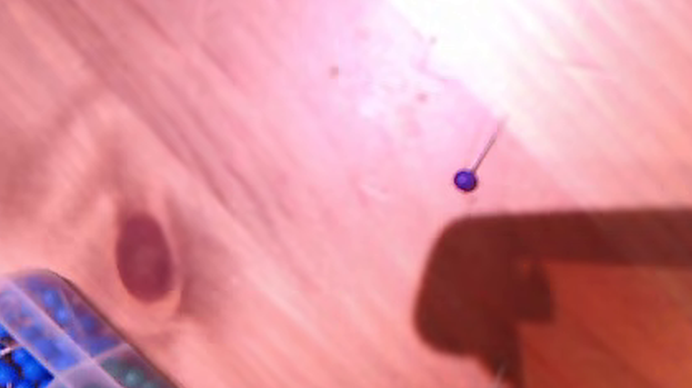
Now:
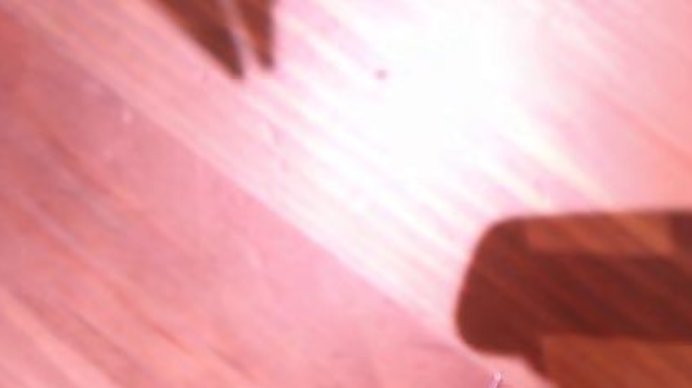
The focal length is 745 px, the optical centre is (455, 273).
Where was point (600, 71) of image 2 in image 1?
out of view
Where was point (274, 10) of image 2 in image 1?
out of view
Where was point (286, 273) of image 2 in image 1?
out of view
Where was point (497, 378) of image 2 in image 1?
[501, 123]
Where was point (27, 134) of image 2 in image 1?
out of view
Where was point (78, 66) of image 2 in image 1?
out of view
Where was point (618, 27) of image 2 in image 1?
out of view
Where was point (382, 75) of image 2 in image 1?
out of view
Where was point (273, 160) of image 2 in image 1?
out of view
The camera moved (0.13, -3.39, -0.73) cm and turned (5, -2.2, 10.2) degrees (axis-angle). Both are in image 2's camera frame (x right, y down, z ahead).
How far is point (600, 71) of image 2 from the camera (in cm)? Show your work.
Same point in image 1: out of view, so can't triangulate
Depth ≈ 12.4 cm
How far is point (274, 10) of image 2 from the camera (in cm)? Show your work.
Same point in image 1: out of view, so can't triangulate
Depth ≈ 13.0 cm
